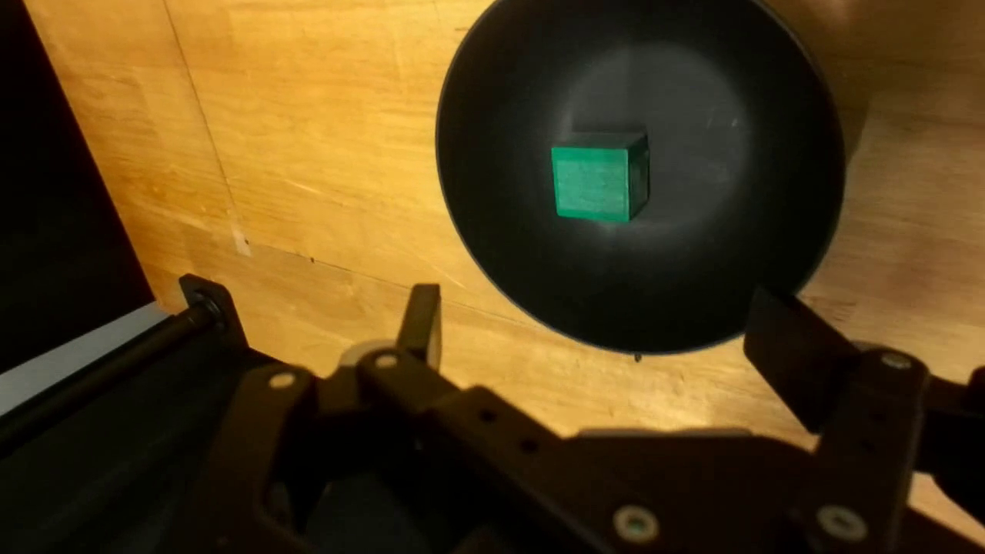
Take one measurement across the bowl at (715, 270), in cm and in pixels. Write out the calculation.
Real size ~ 18.2 cm
Opposite edges: (439, 177), (844, 177)
Size in pixels = 844 - 439 = 405 px
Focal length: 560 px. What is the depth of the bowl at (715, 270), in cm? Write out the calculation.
Distance = focal length * real size / size in pixels = 560 * 18.2 / 405 = 25.2 cm
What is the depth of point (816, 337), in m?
0.129
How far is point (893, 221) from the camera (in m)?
0.252
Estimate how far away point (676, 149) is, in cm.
28.3
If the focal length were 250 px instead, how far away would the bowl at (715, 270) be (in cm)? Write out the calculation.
Distance = focal length * real size / size in pixels = 250 * 18.2 / 405 = 11.2 cm
